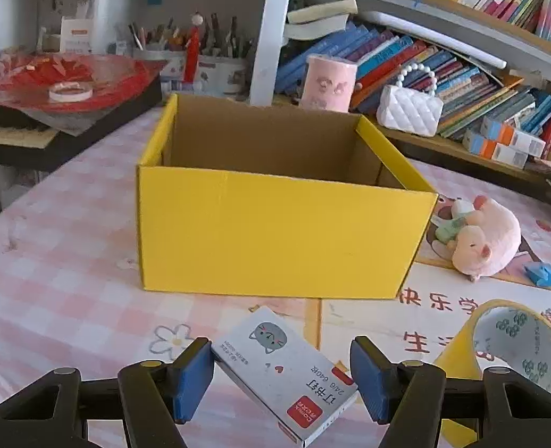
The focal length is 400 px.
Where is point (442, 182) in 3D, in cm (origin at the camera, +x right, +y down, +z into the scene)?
(30.4, -7.8, 67.8)

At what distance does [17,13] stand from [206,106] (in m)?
0.937

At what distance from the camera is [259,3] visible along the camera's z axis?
0.901 m

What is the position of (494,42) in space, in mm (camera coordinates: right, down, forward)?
(511, -440, 767)

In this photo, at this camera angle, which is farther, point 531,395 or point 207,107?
point 207,107

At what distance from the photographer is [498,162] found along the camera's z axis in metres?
0.754

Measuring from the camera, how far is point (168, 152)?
0.424 m

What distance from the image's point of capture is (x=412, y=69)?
723 millimetres

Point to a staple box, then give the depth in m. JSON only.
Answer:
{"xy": [286, 375], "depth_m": 0.123}

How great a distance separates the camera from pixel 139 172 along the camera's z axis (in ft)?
0.889

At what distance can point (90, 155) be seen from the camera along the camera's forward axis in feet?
1.769

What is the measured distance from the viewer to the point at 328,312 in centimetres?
34.8

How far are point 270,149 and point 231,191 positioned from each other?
0.729 ft

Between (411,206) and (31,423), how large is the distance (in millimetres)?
305

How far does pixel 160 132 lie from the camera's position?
1.098 ft

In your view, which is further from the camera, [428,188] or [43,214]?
[43,214]

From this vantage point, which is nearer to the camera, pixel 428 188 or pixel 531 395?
pixel 531 395

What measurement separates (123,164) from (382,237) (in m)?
0.376
